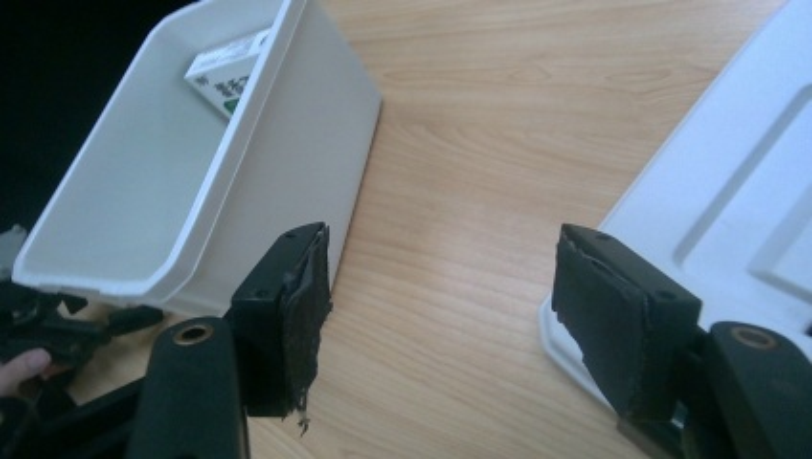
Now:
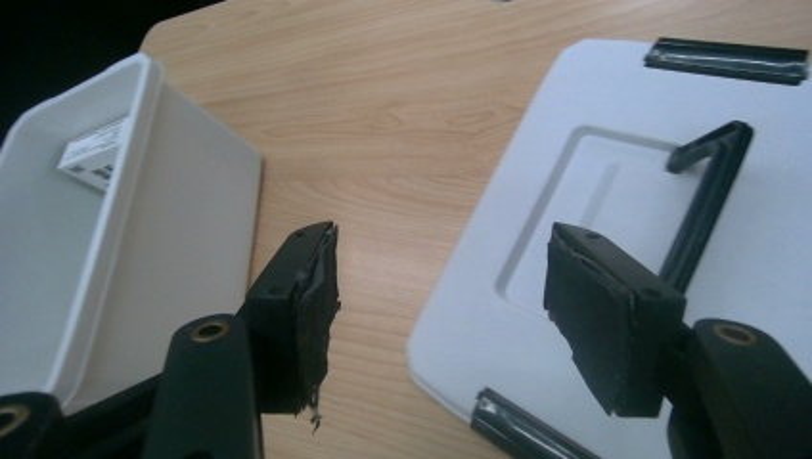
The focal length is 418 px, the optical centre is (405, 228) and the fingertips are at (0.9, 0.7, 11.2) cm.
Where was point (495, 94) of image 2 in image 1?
[673, 52]
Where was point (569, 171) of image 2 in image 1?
[786, 139]
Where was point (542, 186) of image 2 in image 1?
[746, 152]
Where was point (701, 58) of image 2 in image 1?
out of view
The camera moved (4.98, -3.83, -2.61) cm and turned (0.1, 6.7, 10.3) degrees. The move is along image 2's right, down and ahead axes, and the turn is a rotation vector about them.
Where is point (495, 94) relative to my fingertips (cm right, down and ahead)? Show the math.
Same point in image 1: (673, 52)
Lens distortion: small
Without the rotation = (673, 52) rotated by (-0.1, -6.7, -10.3) degrees = (576, 25)
Disparity in x = 576 - 495 = 81 px
Pixels from centre = 576 - 405 = 171 px
Depth = (focal length · move right - pixels from centre · move ahead) / disparity = (418 · 4.98 - 171 · (-2.61)) / 81 = (2081.64 - (-446.31)) / 81 = 2527.95 / 81 = 31.2 cm
Right of the camera = (x - centre x) · depth / focal length = (495 - 405) · 31.2 / 418 = 6.7 cm
Down from the camera = (y - centre y) · depth / focal length = (94 - 228) · 31.2 / 418 = -10.0 cm
From the fingertips = (right, down, depth) - fingertips = (6.7, -10.0, 31.2) - (0.9, 0.7, 11.2) = (5.8, -10.7, 20.0) cm
Between the fingers? no
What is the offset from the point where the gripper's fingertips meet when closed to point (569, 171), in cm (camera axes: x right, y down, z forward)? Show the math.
Same point in image 1: (786, 139)
Lens distortion: small
Without the rotation = (786, 139) rotated by (-0.1, -6.7, -10.3) degrees = (686, 91)
Disparity in x = 686 - 569 = 117 px
Pixels from centre = 686 - 405 = 281 px
Depth = (focal length · move right - pixels from centre · move ahead) / disparity = (418 · 4.98 - 281 · (-2.61)) / 117 = (2081.64 - (-733.41)) / 117 = 2815.05 / 117 = 24.1 cm
Right of the camera = (x - centre x) · depth / focal length = (569 - 405) · 24.1 / 418 = 9.5 cm
Down from the camera = (y - centre y) · depth / focal length = (171 - 228) · 24.1 / 418 = -3.3 cm
From the fingertips = (right, down, depth) - fingertips = (9.5, -3.3, 24.1) - (0.9, 0.7, 11.2) = (8.6, -4.0, 12.9) cm
Between the fingers? no
